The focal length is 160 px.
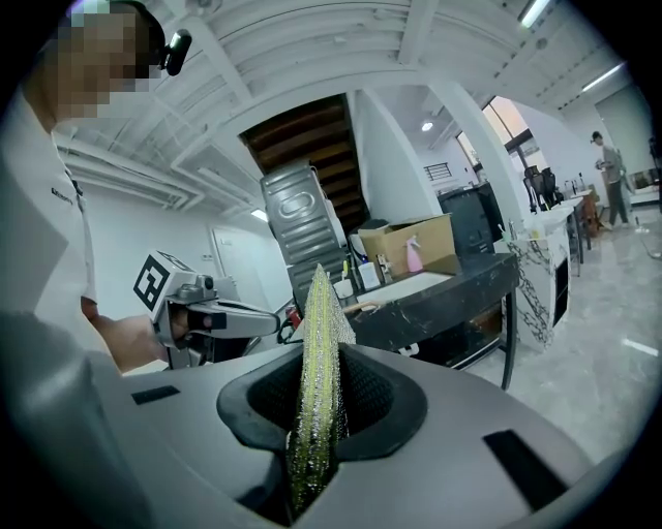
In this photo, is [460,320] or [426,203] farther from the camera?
[426,203]

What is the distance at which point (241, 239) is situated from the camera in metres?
3.174

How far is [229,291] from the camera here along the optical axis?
2.092 meters

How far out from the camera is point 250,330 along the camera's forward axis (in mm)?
152

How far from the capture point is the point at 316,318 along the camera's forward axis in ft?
0.311

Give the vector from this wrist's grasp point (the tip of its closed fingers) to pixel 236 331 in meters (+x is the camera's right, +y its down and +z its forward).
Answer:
(-0.091, 0.018, 0.039)

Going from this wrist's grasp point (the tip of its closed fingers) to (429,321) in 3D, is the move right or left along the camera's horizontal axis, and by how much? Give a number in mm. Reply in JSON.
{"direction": "right", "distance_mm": 363}

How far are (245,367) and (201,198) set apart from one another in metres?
2.589

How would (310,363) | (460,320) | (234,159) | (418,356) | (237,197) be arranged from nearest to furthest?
(310,363) → (460,320) → (418,356) → (234,159) → (237,197)

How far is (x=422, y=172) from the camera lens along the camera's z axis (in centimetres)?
110.9

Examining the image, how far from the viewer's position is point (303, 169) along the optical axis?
47.66 inches

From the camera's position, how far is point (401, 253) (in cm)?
93.7

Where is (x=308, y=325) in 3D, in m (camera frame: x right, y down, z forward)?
(-0.012, 0.038, 0.092)

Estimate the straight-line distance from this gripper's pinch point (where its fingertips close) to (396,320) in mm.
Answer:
469

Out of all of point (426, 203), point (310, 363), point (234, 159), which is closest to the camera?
point (310, 363)

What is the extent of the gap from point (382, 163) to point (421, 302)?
5.727 feet

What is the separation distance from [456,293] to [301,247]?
106.3cm

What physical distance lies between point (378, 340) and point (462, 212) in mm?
1486

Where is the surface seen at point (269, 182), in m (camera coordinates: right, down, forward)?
(-0.518, -0.726, 1.233)

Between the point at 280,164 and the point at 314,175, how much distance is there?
1018 mm

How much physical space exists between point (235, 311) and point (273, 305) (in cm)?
376.3

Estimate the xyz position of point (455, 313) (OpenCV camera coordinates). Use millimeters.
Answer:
(464, 178, 463)

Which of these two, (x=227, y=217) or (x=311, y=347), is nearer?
(x=311, y=347)

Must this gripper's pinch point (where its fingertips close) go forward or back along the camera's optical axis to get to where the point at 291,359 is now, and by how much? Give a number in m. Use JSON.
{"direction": "back", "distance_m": 0.031}

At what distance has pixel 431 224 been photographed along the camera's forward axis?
88.7 cm

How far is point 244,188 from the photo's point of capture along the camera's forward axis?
2258mm
